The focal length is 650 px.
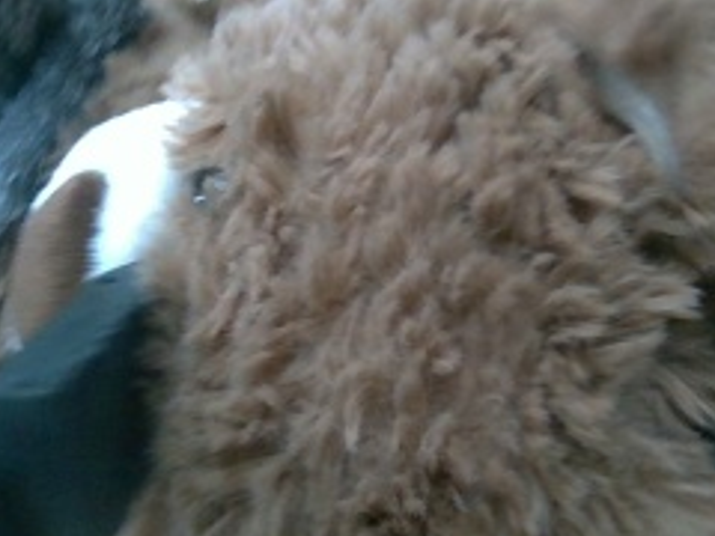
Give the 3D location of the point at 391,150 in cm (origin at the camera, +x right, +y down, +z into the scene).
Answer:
(0.4, -1.5, 8.1)

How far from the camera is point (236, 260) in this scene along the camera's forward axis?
85 millimetres

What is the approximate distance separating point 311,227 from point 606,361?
0.040m

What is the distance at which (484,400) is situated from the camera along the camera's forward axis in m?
0.080

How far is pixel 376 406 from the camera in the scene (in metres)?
0.080

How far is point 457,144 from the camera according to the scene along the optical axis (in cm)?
8.2

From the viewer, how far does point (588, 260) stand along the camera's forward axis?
8.0 cm

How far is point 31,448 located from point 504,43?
2.90 inches

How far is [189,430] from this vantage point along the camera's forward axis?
0.271ft

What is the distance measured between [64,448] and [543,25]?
7.8 cm

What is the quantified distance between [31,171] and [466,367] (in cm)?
12.9

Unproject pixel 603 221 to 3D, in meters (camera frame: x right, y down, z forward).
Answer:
(0.031, -0.006, 0.081)

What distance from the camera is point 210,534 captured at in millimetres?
82

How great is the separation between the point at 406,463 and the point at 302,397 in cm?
1.5

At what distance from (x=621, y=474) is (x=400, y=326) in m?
0.033

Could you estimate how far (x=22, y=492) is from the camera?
69 mm

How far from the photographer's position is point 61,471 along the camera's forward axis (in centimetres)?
7.0

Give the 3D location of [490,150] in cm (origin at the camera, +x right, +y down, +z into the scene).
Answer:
(1.7, -1.5, 8.1)
